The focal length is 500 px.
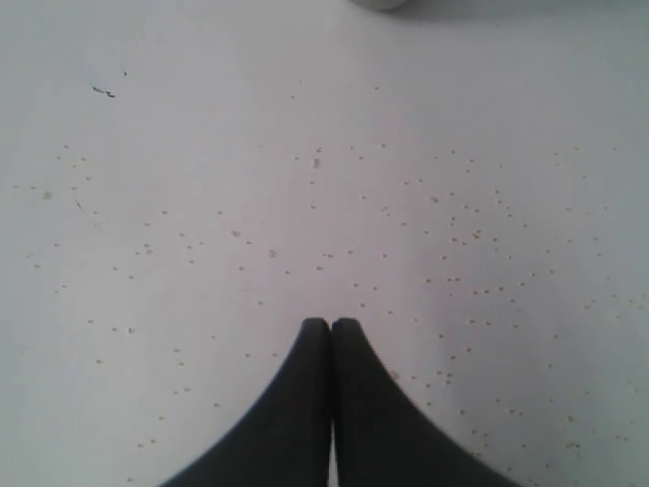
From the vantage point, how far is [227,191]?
0.937ft

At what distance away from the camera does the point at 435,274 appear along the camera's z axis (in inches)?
11.17

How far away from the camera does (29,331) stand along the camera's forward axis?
0.261 metres

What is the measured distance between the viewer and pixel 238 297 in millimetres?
273

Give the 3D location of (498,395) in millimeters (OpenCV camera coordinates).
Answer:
(92, 80, 271)

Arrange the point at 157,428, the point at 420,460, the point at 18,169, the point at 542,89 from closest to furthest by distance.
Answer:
the point at 420,460 < the point at 157,428 < the point at 18,169 < the point at 542,89

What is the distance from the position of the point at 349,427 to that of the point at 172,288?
0.213m

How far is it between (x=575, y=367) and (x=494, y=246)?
0.249ft

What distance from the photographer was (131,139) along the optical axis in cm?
28.8

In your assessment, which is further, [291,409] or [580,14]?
[580,14]

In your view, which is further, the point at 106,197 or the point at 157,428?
the point at 106,197

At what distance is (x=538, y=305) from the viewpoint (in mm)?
284

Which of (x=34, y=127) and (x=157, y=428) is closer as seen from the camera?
(x=157, y=428)

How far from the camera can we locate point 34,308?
0.264 metres

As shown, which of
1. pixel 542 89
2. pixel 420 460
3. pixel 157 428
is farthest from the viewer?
pixel 542 89

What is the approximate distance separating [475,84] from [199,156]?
17.5cm

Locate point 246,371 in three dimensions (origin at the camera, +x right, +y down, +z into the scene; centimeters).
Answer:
(-4.0, 6.6, 26.5)

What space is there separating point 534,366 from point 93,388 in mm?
229

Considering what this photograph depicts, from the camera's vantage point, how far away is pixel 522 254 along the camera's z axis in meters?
0.290

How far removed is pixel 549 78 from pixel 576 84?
0.018 meters

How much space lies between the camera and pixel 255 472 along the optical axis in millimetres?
63

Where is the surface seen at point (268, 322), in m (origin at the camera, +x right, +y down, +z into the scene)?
(-0.030, 0.042, 0.271)

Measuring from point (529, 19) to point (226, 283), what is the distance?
256mm
